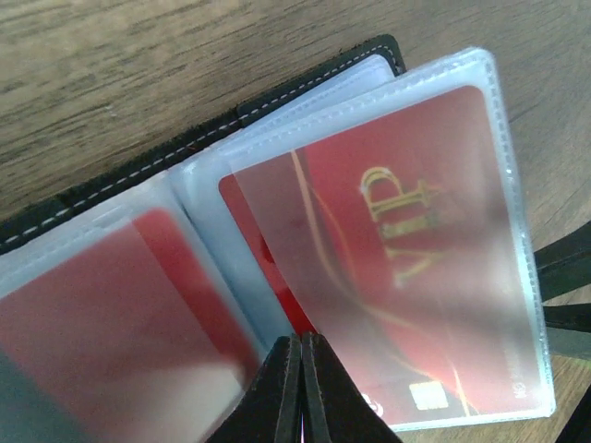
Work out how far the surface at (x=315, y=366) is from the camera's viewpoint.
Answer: The depth is 74 mm.
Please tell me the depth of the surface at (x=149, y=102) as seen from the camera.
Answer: Roughly 79 mm from the viewpoint.
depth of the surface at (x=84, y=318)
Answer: Roughly 65 mm from the viewpoint.
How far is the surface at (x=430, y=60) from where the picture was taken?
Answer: Estimated at 124 mm.
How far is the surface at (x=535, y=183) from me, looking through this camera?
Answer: 169 mm or so.
